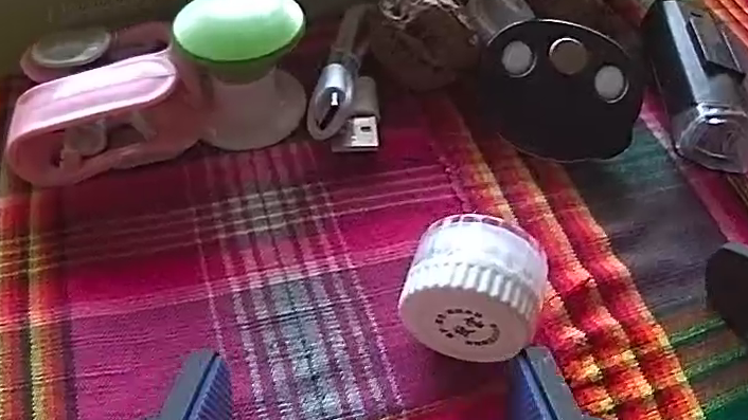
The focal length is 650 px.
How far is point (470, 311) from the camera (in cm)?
11.7
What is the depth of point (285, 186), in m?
0.160
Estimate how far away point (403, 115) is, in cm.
17.9
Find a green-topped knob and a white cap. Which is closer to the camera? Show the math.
Green-topped knob: pixel (237, 30), depth ≈ 15.2 cm
White cap: pixel (473, 292), depth ≈ 11.3 cm
Compare the depths: 11.3 < 15.2
Closer: white cap
